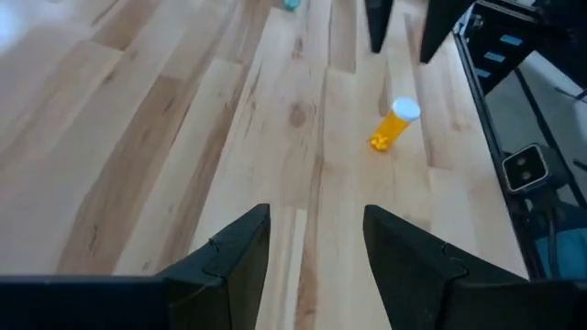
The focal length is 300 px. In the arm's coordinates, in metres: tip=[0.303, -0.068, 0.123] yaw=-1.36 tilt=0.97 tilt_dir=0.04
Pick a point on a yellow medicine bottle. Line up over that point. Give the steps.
Yellow medicine bottle: at (404, 114)
Where the gripper would land: (265, 296)
Error right in the image ≈ 0.116 m
Error up in the image ≈ 0.156 m
Image right, in the arm's axes = (cos(yaw), sin(yaw)) = (cos(-1.36), sin(-1.36)) = (0.209, -0.978)
Image up, in the arm's axes = (-sin(yaw), cos(yaw)) = (0.978, 0.209)
Move = error right × image right + error up × image up = 0.116 × (0.209, -0.978) + 0.156 × (0.978, 0.209) = (0.177, -0.081) m
Target = tip + move = (0.303, -0.068) + (0.177, -0.081) = (0.480, -0.149) m
Distance to move = √(0.177² + (-0.081)²) = 0.195 m
Lined up to begin with (within 0.02 m)? 0.195 ≥ 0.02, so no
